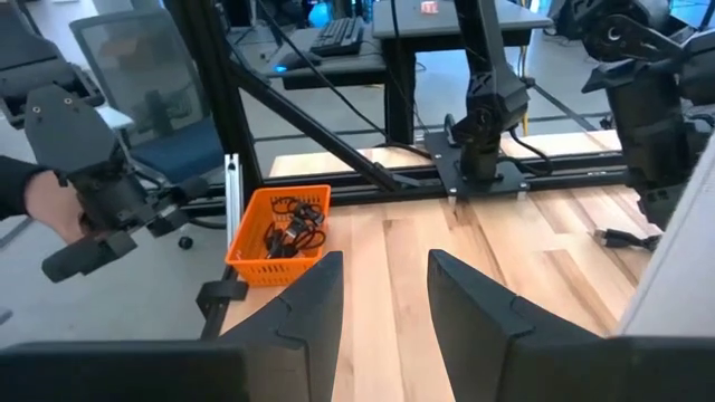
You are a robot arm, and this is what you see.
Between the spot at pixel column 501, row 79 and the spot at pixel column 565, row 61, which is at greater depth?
the spot at pixel column 565, row 61
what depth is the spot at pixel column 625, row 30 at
0.339 metres
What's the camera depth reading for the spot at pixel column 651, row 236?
0.455 metres
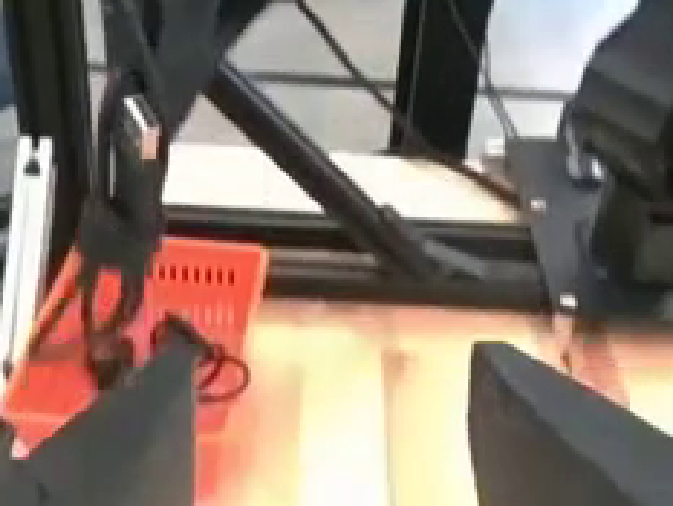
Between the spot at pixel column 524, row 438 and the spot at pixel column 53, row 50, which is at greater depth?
the spot at pixel column 53, row 50
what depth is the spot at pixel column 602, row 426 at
0.085 metres
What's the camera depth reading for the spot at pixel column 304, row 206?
0.678 metres
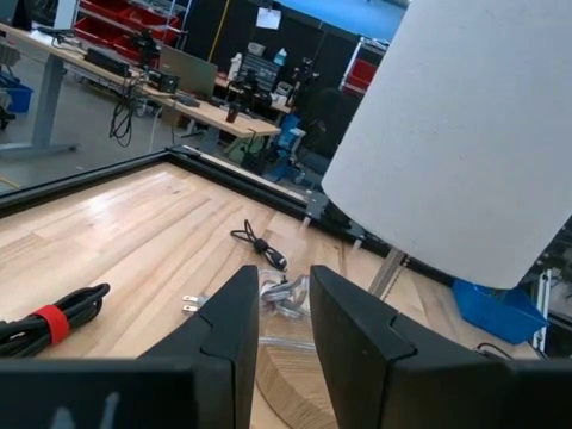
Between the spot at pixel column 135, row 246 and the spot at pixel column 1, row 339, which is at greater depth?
the spot at pixel column 135, row 246
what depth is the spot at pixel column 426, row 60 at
0.237 metres
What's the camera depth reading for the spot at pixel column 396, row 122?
0.249 metres
